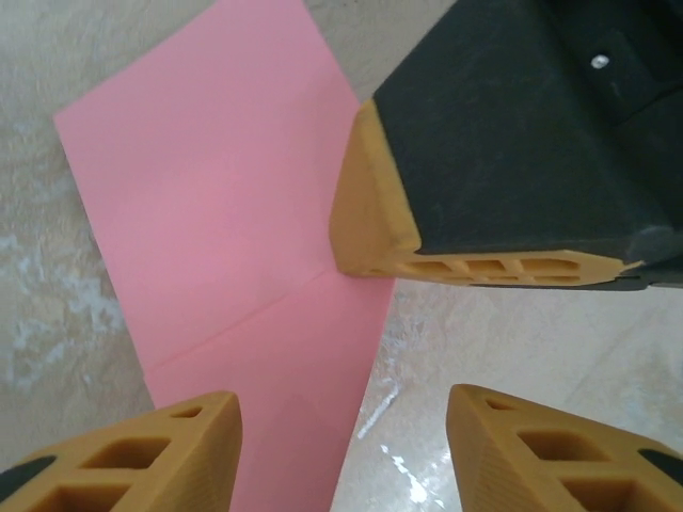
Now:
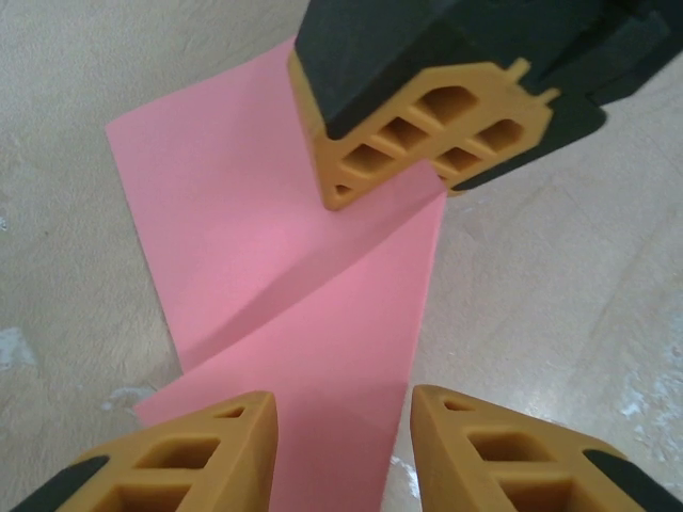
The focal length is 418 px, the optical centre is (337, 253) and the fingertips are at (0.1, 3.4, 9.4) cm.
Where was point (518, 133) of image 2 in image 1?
[568, 280]
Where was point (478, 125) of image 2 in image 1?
[550, 274]
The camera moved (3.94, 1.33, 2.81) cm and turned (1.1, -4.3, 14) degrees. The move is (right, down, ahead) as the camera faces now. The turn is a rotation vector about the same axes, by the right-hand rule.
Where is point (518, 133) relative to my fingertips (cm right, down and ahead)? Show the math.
Match in image 1: (568, 280)
Lens distortion: small
Without the rotation = (568, 280) rotated by (-1.1, 4.3, -14) degrees = (611, 226)
Disparity in x = 611 - 518 = 93 px
Pixels from centre = 611 - 337 = 274 px
Depth = (focal length × move right - pixels from centre × move ahead) / disparity = (418 × 3.94 - 274 × 2.81) / 93 = (1646.92 - 769.94) / 93 = 876.98 / 93 = 9.4 cm
Right of the camera = (x - centre x) × depth / focal length = (518 - 337) × 9.4 / 418 = 4.1 cm
Down from the camera = (y - centre y) × depth / focal length = (133 - 253) × 9.4 / 418 = -2.7 cm
From the fingertips = (right, down, depth) - fingertips = (4.1, -2.7, 9.4) - (0.1, 3.4, 9.4) = (4.0, -6.1, 0.0) cm
Between the fingers? no
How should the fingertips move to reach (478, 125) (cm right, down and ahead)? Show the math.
Match in image 1: (550, 274)
Lens distortion: small
Without the rotation = (550, 274) rotated by (-1.1, 4.3, -14) degrees = (591, 225)
Disparity in x = 591 - 478 = 113 px
Pixels from centre = 591 - 337 = 254 px
Depth = (focal length × move right - pixels from centre × move ahead) / disparity = (418 × 3.94 - 254 × 2.81) / 113 = (1646.92 - 713.74) / 113 = 933.18 / 113 = 8.3 cm
Right of the camera = (x - centre x) × depth / focal length = (478 - 337) × 8.3 / 418 = 2.8 cm
Down from the camera = (y - centre y) × depth / focal length = (125 - 253) × 8.3 / 418 = -2.5 cm
From the fingertips = (right, down, depth) - fingertips = (2.8, -2.5, 8.3) - (0.1, 3.4, 9.4) = (2.7, -5.9, -1.1) cm
Between the fingers? no
